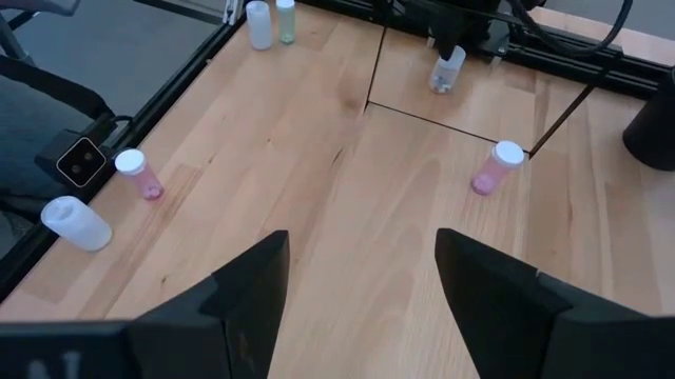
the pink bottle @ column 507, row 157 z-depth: 30.9 cm
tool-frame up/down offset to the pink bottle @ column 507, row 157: 2.7 cm down
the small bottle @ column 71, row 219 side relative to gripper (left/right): left
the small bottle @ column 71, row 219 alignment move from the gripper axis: 24.7 cm left, 7.5 cm down
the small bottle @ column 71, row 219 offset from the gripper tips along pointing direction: 17.2 cm
